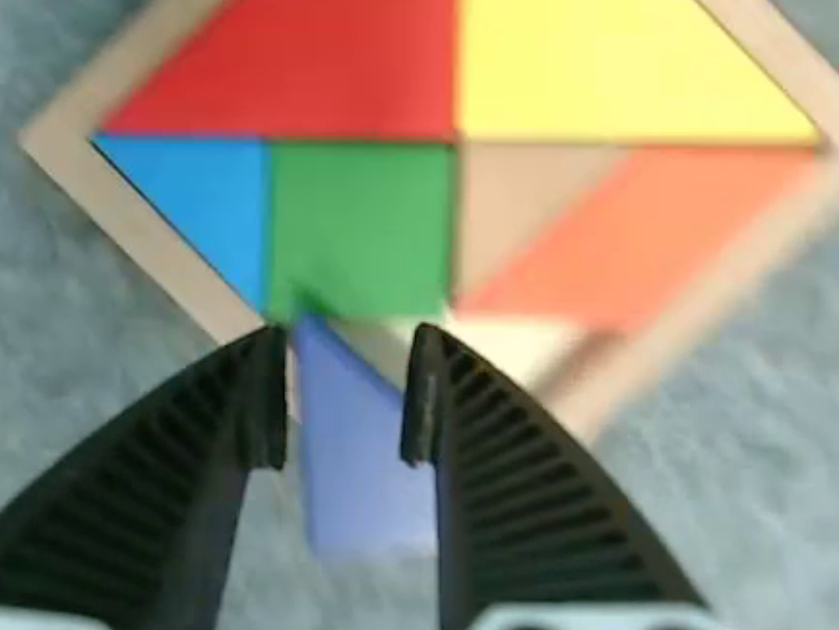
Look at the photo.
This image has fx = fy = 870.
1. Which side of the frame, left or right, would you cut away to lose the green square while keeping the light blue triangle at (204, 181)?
Right
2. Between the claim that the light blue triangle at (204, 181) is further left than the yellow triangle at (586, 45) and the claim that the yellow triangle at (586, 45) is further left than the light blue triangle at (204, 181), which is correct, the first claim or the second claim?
The first claim
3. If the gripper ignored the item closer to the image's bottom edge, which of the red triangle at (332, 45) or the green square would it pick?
The red triangle
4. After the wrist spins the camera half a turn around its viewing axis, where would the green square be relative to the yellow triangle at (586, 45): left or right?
Right
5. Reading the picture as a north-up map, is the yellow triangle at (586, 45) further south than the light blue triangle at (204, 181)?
No
